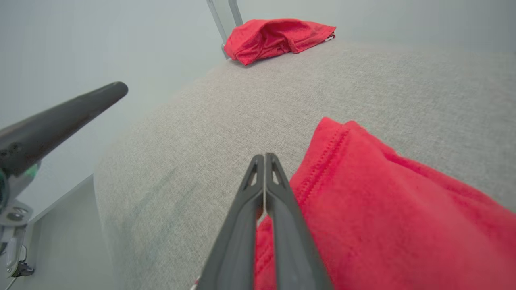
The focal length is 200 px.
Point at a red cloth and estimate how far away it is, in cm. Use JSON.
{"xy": [264, 38], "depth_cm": 35.6}
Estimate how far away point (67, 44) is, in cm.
65.5
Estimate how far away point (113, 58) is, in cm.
75.0
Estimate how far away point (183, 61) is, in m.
0.913
